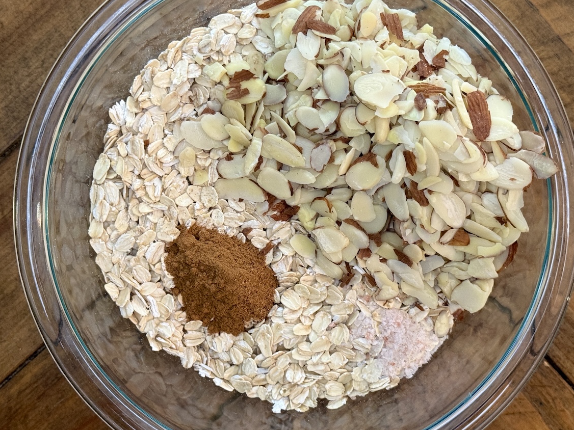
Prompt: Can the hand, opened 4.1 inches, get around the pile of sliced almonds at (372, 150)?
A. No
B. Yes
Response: A. No

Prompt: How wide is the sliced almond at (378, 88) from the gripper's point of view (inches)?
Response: 0.5 inches

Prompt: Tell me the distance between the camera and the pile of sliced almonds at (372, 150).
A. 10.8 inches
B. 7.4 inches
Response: A. 10.8 inches

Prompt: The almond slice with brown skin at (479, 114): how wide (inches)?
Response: 0.3 inches

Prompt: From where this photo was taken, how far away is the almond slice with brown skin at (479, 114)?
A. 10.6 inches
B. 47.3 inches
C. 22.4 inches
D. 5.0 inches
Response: A. 10.6 inches

